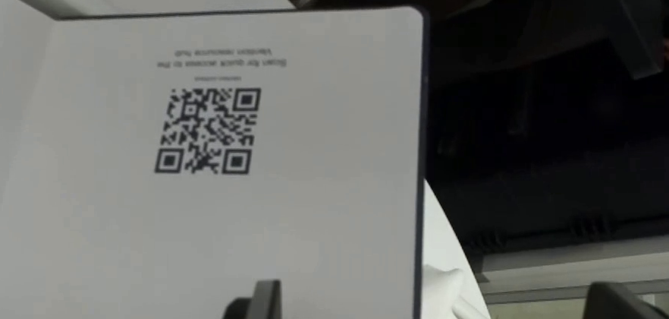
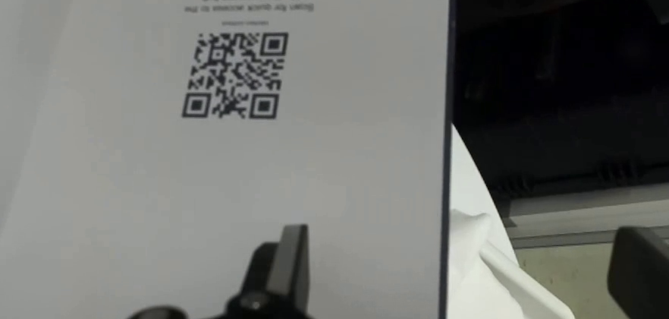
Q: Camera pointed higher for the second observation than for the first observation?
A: no
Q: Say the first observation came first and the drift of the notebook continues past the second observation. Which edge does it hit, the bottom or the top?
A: the top
